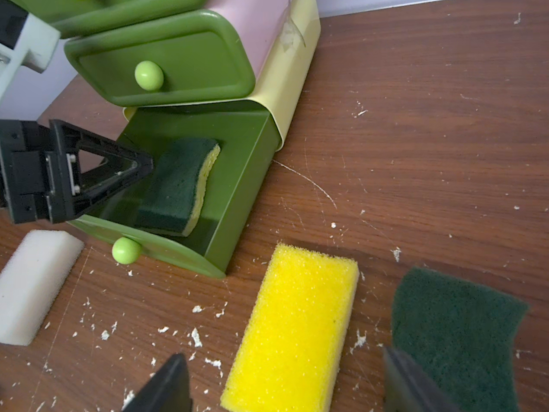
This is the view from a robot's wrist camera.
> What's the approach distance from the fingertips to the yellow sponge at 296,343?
~8.2 cm.
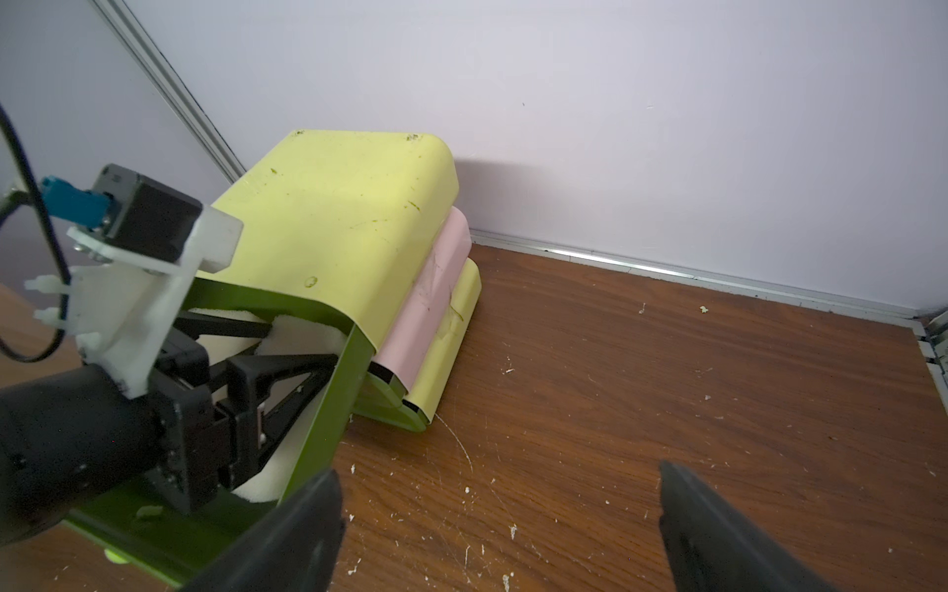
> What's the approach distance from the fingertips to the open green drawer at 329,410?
~10.4 cm.
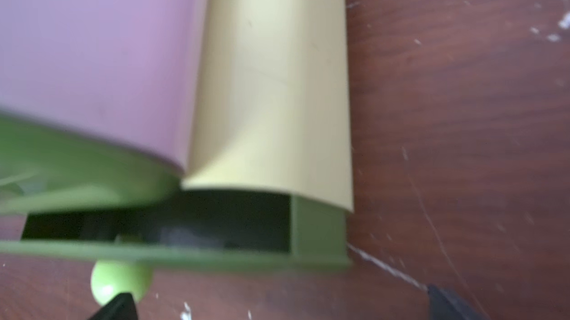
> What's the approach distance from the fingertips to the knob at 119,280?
~3.0 cm.
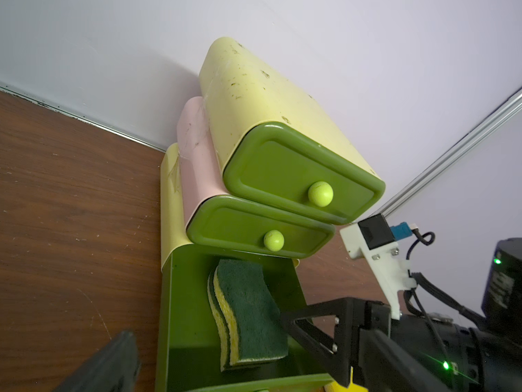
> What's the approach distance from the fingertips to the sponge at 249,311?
~12.5 cm.
